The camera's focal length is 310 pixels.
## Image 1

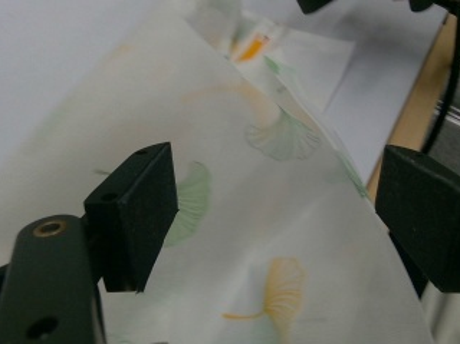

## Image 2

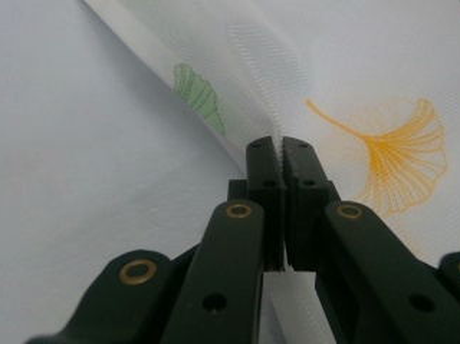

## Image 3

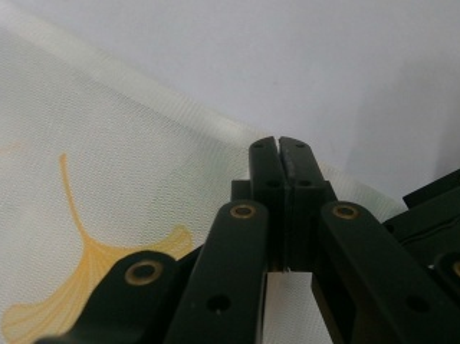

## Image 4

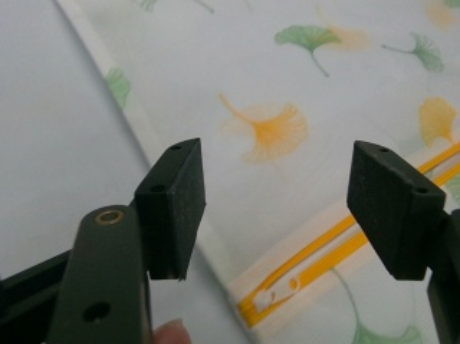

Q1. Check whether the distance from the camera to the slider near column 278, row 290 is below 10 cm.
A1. No.

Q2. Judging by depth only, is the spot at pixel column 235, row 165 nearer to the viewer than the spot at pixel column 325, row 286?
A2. No.

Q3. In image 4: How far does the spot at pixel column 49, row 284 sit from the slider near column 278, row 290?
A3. 10.3 cm.

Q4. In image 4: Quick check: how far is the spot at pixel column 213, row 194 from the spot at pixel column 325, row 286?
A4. 7.3 cm.

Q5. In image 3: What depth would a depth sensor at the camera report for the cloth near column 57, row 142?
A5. 11.7 cm.

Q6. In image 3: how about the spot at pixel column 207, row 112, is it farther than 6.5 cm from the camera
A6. Yes.

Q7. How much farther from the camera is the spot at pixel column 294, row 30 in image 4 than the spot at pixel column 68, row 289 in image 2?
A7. 14.1 cm.

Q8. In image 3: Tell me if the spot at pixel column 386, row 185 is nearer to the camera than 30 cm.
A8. Yes.

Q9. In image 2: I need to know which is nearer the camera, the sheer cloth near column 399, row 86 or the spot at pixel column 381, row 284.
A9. The spot at pixel column 381, row 284.

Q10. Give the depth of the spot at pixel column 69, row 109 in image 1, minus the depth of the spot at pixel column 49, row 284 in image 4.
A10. 19.3 cm.

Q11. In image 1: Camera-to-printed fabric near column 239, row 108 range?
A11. 27.4 cm.

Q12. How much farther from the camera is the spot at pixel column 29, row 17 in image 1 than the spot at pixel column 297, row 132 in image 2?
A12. 21.0 cm.

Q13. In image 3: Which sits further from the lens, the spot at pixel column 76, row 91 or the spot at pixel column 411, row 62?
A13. The spot at pixel column 411, row 62.

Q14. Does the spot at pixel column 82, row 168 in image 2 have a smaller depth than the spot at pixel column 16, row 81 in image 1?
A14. Yes.

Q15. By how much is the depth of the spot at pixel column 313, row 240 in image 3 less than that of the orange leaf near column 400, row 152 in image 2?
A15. 5.8 cm.

